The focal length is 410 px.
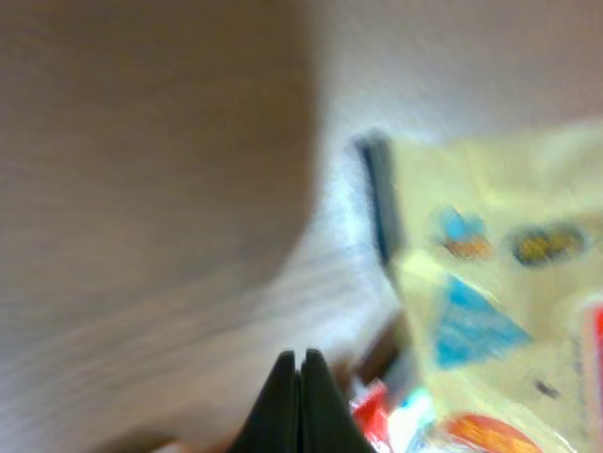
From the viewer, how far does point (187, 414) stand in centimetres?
19.5

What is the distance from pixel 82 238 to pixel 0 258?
0.96 inches

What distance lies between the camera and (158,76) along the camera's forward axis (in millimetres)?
131

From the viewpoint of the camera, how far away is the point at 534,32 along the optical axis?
19.6 cm

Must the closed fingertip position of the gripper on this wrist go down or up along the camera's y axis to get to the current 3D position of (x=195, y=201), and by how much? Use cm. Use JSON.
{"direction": "up", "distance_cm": 4.3}

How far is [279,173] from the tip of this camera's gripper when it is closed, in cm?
8.9

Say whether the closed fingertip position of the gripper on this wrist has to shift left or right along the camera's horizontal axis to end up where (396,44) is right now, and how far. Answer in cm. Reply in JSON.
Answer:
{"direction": "right", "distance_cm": 3.9}

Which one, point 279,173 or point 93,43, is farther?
point 279,173

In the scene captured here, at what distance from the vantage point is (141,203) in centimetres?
14.5

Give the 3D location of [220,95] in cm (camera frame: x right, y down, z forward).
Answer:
(-2.8, -4.6, 14.2)

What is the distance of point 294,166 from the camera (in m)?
0.167

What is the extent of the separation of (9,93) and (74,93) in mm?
17

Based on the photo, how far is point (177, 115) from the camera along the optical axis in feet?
0.454

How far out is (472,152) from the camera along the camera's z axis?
0.684 feet

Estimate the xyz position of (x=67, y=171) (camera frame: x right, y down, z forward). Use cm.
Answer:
(-7.5, -1.7, 13.0)

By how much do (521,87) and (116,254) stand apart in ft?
0.681

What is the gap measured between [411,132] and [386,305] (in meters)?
0.097

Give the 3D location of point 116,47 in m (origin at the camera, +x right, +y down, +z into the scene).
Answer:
(-0.056, -0.054, 0.122)

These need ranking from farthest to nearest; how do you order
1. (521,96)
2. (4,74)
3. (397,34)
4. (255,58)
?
(521,96), (397,34), (255,58), (4,74)

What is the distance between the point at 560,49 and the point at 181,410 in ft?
0.864

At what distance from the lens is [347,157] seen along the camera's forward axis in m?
0.177

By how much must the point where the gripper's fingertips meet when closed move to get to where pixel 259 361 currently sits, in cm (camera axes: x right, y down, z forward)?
(-2.1, 3.3, 10.8)

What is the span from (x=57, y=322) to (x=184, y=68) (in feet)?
0.333

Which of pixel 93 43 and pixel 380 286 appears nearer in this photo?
pixel 93 43

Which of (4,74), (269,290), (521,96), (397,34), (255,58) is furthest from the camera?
(521,96)

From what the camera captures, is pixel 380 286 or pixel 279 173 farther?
pixel 380 286

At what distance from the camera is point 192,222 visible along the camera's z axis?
0.156 meters
